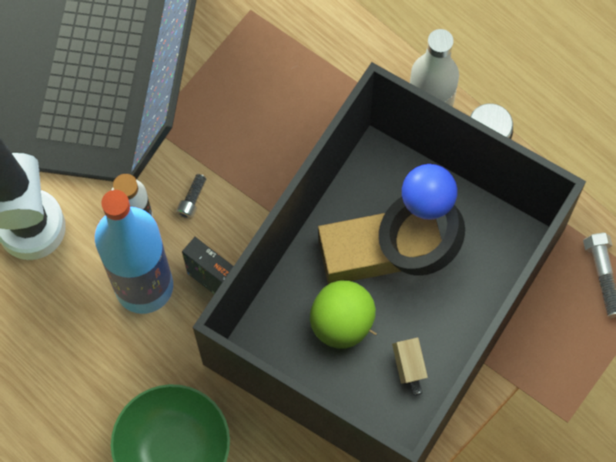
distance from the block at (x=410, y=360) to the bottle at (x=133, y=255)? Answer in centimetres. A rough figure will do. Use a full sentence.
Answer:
The segment joining the block at (x=410, y=360) and the bottle at (x=133, y=255) has a length of 37 centimeters.
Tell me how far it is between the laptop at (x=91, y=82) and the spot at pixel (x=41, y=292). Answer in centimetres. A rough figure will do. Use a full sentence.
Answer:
The spot at pixel (x=41, y=292) lies at a distance from the laptop at (x=91, y=82) of about 30 centimeters.
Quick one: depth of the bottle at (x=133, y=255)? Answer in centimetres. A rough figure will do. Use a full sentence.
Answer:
The z-distance from the camera to the bottle at (x=133, y=255) is 178 centimeters.
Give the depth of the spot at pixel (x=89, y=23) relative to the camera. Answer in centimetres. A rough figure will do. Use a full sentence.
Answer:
The z-distance from the camera to the spot at pixel (x=89, y=23) is 210 centimeters.
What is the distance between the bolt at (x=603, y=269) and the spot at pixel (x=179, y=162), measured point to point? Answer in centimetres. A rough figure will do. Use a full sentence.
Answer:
The distance separating the bolt at (x=603, y=269) and the spot at pixel (x=179, y=162) is roughly 57 centimeters.
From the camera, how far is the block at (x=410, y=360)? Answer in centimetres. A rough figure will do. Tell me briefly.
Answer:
The block at (x=410, y=360) is at a depth of 189 centimeters.
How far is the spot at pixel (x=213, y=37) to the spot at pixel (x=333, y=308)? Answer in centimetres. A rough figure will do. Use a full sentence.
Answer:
Measured point to point, the spot at pixel (x=213, y=37) and the spot at pixel (x=333, y=308) are 45 centimeters apart.
